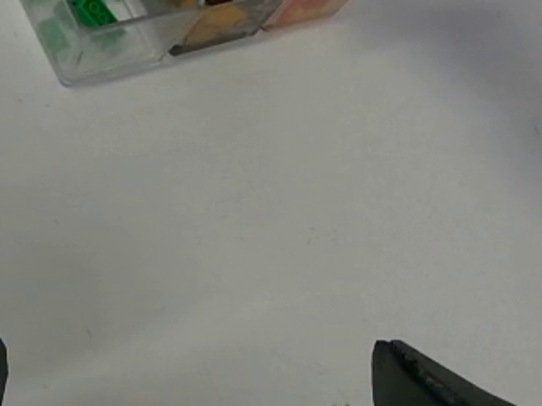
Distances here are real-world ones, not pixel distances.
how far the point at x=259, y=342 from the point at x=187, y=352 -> ~4.9 centimeters
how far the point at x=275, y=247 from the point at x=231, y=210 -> ~3.8 centimeters
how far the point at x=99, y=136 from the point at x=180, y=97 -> ~6.6 centimeters
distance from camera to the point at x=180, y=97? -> It's about 44.3 centimeters away.
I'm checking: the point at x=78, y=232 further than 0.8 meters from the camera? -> no
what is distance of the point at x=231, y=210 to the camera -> Estimated at 43.2 centimeters.
